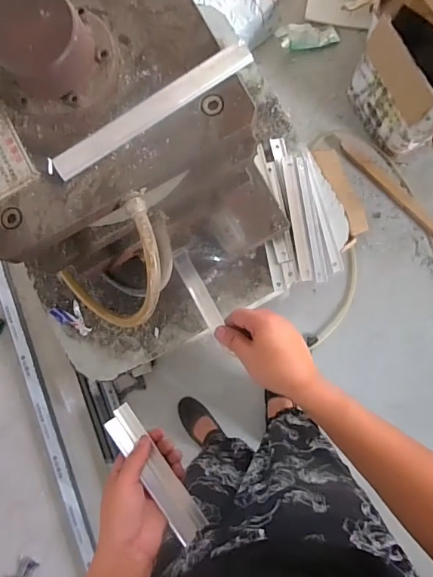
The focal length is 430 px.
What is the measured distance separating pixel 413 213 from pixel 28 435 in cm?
150.0

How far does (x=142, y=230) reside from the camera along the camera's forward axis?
316mm

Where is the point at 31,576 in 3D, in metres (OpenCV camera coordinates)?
(-0.612, 0.954, 1.426)

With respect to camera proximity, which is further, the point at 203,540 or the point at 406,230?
the point at 406,230

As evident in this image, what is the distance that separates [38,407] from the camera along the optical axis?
4.750ft

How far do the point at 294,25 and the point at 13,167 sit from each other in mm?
1492

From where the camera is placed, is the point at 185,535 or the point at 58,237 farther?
the point at 185,535

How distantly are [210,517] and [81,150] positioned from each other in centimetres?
57.8

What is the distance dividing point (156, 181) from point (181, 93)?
0.218 ft

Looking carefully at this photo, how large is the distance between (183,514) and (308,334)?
0.979 metres

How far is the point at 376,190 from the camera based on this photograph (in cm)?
144.8

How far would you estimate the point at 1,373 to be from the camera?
4.839 ft

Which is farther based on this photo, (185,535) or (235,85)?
(185,535)

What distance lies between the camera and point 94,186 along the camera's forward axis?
31.6 centimetres

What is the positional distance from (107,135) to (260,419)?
1.271 m

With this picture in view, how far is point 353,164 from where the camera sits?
1.456 metres

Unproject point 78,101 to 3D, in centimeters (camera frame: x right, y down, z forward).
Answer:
(-10.0, -13.5, 31.0)

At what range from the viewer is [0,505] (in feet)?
4.765

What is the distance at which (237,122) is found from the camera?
1.010ft

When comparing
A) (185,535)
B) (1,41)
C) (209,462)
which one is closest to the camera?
(1,41)

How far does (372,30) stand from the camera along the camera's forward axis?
1.216m

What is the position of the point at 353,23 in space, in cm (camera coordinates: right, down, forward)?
(47.9, -92.8, 150.9)

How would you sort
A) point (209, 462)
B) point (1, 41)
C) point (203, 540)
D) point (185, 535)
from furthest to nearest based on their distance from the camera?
point (209, 462) > point (203, 540) > point (185, 535) > point (1, 41)
